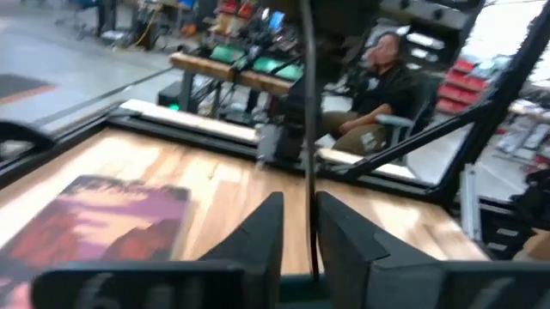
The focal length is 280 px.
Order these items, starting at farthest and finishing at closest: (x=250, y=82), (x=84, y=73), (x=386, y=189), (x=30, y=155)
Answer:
(x=84, y=73) > (x=250, y=82) > (x=386, y=189) > (x=30, y=155)

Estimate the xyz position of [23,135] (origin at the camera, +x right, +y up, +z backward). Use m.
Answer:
(-0.357, 0.030, -0.387)

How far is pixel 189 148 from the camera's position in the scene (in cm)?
55.5

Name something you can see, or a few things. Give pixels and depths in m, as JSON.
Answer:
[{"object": "book", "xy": [113, 224], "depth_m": 0.323}]

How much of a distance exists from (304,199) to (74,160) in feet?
1.222

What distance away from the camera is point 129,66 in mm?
4042

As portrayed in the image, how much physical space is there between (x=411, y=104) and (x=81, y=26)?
5.827m

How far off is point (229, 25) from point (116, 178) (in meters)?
1.742

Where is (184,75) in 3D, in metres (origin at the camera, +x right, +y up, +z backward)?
(-0.527, 0.461, -1.581)

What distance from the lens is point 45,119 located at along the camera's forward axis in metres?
2.140

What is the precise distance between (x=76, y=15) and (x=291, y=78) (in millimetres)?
5412

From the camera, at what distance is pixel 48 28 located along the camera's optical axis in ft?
15.125

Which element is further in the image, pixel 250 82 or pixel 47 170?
pixel 250 82

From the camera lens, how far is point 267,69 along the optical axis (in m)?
1.608

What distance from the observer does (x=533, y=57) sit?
48.3 cm

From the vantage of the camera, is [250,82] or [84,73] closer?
[250,82]

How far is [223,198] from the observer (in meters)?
0.435

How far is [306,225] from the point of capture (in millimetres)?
431
